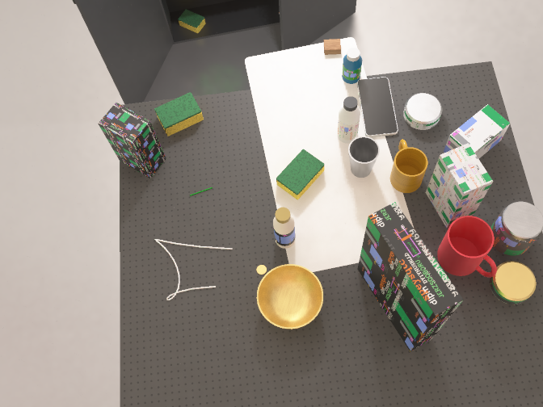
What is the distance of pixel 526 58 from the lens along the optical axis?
8.234 ft

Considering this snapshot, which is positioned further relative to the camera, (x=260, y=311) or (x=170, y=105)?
(x=170, y=105)

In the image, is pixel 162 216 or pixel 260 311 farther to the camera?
pixel 162 216

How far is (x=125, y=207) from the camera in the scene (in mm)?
1450

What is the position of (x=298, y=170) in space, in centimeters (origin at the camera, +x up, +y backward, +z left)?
(7.3, -142.6, -6.0)

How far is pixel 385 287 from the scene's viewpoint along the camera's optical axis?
1.217m

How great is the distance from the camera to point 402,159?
1.419m

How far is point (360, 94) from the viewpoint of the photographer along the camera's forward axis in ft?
5.011

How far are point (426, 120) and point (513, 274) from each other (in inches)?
15.49

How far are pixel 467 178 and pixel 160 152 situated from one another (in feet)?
2.201

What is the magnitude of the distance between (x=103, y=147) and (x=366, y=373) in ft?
5.086

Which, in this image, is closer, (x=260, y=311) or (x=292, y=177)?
(x=260, y=311)

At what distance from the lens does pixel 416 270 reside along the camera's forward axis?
3.442ft

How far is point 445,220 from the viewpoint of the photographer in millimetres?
1371

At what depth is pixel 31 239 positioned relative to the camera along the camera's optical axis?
2.313m

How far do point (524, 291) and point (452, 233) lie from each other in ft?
0.592

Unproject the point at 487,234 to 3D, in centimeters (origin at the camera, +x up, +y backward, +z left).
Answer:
(-6.2, -127.6, -43.1)
